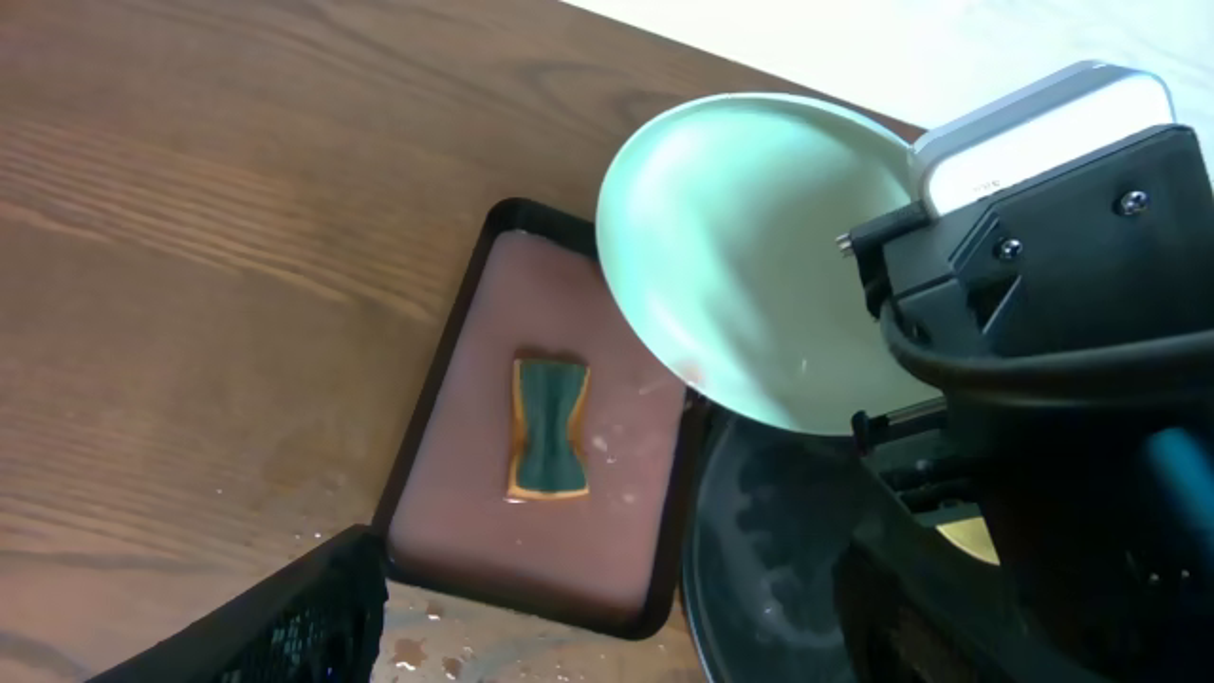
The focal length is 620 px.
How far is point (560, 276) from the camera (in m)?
0.48
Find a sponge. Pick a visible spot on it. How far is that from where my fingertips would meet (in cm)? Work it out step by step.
Where the fingertips would meet: pixel (605, 560), depth ≈ 9.5 cm
Sponge: pixel (551, 386), depth ≈ 42.4 cm
Ahead = object depth - fingertip depth = 42.4 - 9.5 = 32.9 cm
Right of the fingertips ≈ -4.1 cm
Down from the fingertips ≈ -0.4 cm
Straight-line distance = sqrt(ahead^2 + right^2 + down^2) = sqrt(32.9^2 + (-4.1)^2 + (-0.4)^2) = 33.2 cm
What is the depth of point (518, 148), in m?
0.52
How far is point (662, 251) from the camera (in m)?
0.30
